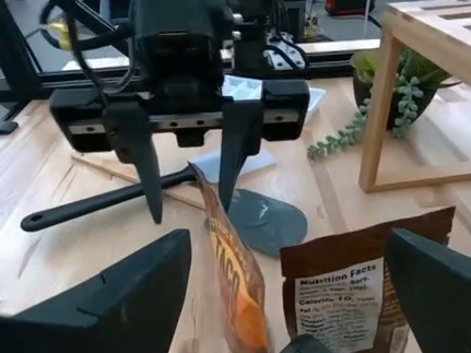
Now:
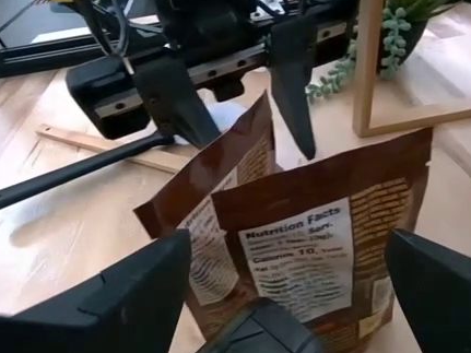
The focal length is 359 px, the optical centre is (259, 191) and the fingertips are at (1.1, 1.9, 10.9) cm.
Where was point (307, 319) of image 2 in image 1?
out of view
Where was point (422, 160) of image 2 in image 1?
[444, 232]
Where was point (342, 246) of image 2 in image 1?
[374, 296]
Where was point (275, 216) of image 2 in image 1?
[326, 269]
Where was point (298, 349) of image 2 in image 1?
out of view
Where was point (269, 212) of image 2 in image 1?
[322, 265]
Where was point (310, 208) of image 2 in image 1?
[354, 263]
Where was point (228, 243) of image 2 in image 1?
[284, 287]
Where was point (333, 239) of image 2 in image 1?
[368, 290]
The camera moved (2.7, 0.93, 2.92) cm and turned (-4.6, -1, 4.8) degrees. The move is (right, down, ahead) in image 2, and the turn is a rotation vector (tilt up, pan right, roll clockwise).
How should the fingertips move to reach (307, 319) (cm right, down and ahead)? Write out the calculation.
Same point in image 1: out of view, so can't triangulate
Depth ~ 15.9 cm
Right of the camera = (x - centre x) * depth / focal length = (307 - 259) * 15.9 / 359 = 2.1 cm
Down from the camera = (y - centre y) * depth / focal length = (319 - 191) * 15.9 / 359 = 5.7 cm
From the fingertips = (right, down, depth) - fingertips = (2.1, 5.7, 15.9) - (1.1, 1.9, 10.9) = (1.0, 3.8, 5.0) cm
Between the fingers? no
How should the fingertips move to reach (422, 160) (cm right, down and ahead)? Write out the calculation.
Same point in image 1: (444, 232)
Lens distortion: small
With the camera's turn undone = (444, 232) rotated by (4.6, 1, -4.8) degrees = (453, 187)
Parallax in x = 453 - 422 = 31 px
Pixels from centre = 453 - 259 = 194 px
Depth = (focal length * move right - pixels from centre * move ahead) / parallax = (359 * 2.7 - 194 * 2.92) / 31 = (969.3 - 566.48) / 31 = 402.82 / 31 = 13.0 cm
Right of the camera = (x - centre x) * depth / focal length = (422 - 259) * 13.0 / 359 = 5.9 cm
Down from the camera = (y - centre y) * depth / focal length = (160 - 191) * 13.0 / 359 = -1.1 cm
From the fingertips = (right, down, depth) - fingertips = (5.9, -1.1, 13.0) - (1.1, 1.9, 10.9) = (4.8, -3.0, 2.1) cm
Between the fingers? no
